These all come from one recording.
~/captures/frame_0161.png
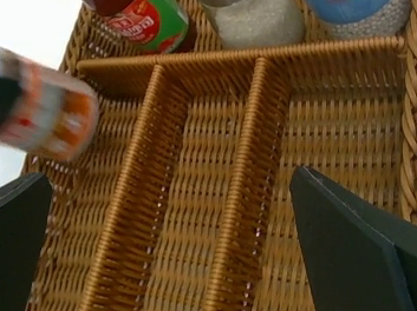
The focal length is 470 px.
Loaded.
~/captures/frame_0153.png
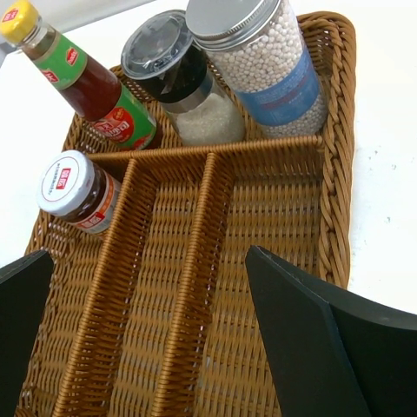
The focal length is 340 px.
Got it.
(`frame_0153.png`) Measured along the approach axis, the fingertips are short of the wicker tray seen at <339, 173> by 7.9cm.
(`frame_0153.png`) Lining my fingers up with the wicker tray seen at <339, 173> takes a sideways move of 12.3cm right.
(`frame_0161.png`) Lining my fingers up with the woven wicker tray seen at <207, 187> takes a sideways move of 2.2cm right.
